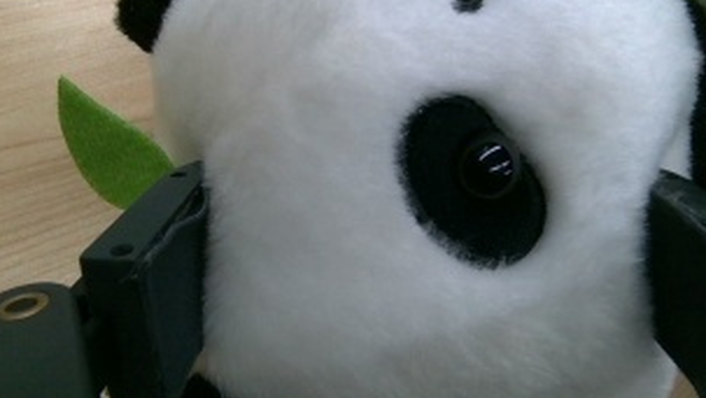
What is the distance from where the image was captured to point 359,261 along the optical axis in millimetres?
76

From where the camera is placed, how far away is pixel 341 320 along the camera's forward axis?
3.00 inches

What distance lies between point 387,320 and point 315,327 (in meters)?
0.011

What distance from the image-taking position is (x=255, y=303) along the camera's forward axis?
8.2 cm

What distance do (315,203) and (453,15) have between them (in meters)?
0.036

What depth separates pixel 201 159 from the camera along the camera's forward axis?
0.310 ft

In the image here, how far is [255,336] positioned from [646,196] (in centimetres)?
6.7

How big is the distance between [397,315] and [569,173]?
0.112ft

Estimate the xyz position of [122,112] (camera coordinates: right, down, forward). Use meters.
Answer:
(-0.074, -0.028, 0.163)

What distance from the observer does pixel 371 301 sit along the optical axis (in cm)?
7.5

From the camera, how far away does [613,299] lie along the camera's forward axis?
0.259 ft

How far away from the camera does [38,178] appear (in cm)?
14.5

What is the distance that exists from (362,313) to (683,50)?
2.68 inches

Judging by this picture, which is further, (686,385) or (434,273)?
(686,385)

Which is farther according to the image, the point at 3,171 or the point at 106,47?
the point at 106,47

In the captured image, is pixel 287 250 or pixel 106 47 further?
pixel 106 47

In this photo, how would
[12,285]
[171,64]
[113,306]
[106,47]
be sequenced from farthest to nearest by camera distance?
[106,47], [12,285], [171,64], [113,306]

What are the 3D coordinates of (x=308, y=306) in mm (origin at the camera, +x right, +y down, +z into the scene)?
(-7, 16, 78)

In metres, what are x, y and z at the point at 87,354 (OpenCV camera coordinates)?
(-0.031, 0.018, 0.060)

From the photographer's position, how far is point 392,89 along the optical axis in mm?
76

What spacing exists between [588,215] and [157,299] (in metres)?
0.065

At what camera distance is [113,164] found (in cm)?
12.6

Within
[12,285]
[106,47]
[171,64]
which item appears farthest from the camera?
[106,47]
